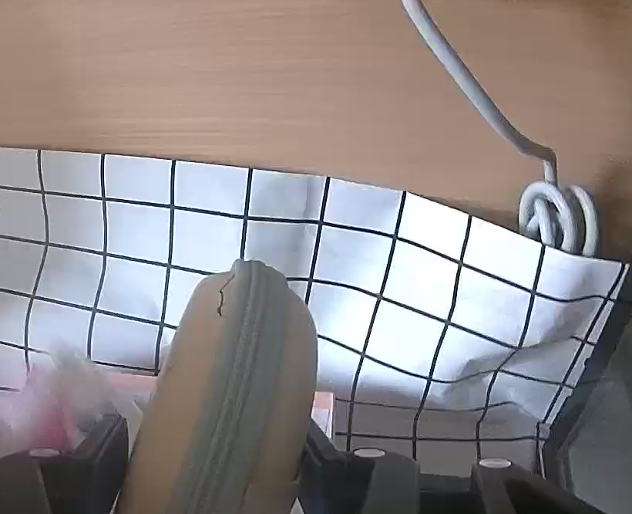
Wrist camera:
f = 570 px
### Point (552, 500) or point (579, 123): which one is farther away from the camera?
Point (579, 123)

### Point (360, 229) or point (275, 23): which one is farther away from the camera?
Point (360, 229)

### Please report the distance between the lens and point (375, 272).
35.0 cm

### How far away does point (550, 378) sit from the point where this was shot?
31.4 cm

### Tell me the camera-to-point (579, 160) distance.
30.7 cm

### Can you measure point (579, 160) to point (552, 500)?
27.3 cm

